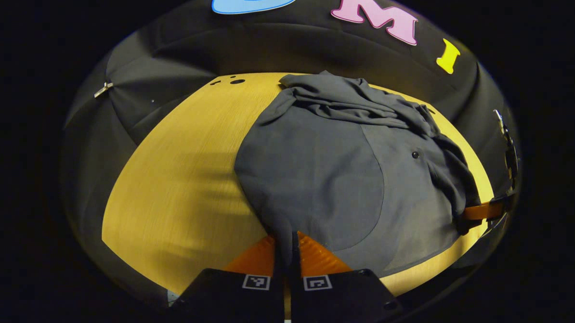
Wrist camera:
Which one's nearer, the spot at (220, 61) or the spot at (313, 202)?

The closer one is the spot at (313, 202).

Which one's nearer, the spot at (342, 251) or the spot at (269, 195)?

The closer one is the spot at (342, 251).

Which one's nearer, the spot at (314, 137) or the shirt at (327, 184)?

The closer one is the shirt at (327, 184).

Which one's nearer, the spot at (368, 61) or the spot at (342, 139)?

The closer one is the spot at (342, 139).

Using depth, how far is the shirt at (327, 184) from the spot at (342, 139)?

Looks like 105 millimeters.

